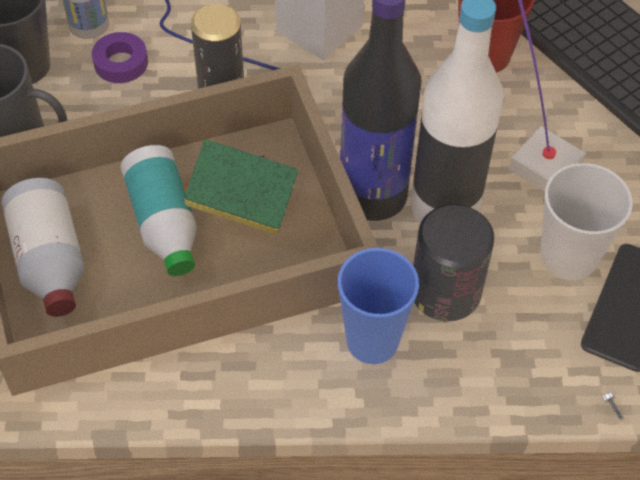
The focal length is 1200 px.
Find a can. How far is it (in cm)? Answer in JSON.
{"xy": [217, 45], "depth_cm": 127.1}
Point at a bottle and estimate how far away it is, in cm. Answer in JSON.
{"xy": [44, 242], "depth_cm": 119.5}
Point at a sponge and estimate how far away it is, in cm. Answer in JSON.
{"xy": [240, 186], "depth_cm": 121.6}
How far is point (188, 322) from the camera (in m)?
1.172
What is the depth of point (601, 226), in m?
1.251
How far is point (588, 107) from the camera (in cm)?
138.8
